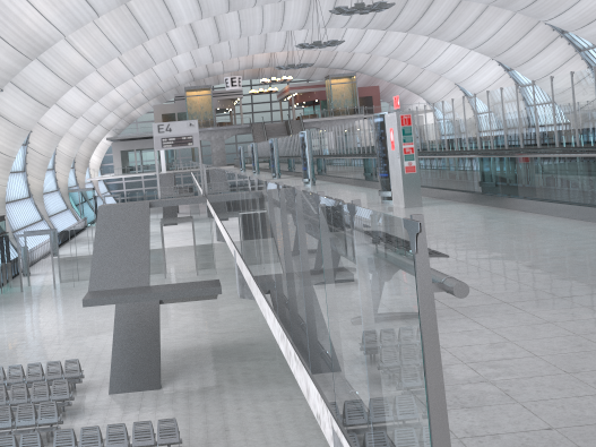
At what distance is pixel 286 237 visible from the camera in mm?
6390

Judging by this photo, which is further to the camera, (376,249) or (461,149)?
(461,149)

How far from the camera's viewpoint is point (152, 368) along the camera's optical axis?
28.9m

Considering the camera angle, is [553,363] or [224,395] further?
[224,395]

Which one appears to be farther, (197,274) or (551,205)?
(197,274)

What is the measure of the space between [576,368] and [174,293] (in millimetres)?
21062

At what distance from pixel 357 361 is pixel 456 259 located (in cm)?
673

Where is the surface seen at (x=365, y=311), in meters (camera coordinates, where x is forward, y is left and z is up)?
(3.67, -0.24, -0.31)

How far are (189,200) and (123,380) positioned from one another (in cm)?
691

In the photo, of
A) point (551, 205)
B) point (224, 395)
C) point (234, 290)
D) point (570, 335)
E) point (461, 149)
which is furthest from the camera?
point (234, 290)

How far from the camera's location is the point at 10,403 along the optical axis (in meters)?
25.6

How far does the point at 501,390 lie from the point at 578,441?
35.6 inches

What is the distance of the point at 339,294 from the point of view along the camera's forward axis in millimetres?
4283

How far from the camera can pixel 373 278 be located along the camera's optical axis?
344cm

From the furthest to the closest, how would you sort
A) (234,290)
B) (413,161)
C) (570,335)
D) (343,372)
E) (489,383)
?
(234,290), (413,161), (570,335), (489,383), (343,372)

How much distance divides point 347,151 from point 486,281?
33.4 m

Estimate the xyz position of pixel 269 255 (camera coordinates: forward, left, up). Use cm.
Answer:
(793, 23, -25)

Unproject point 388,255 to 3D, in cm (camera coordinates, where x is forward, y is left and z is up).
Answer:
(314, -28, -10)

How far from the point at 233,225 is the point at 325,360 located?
908cm

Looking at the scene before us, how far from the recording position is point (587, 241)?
1121 centimetres

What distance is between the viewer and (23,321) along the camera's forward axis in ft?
139

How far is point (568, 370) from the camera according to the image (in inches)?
214

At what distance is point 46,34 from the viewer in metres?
47.6
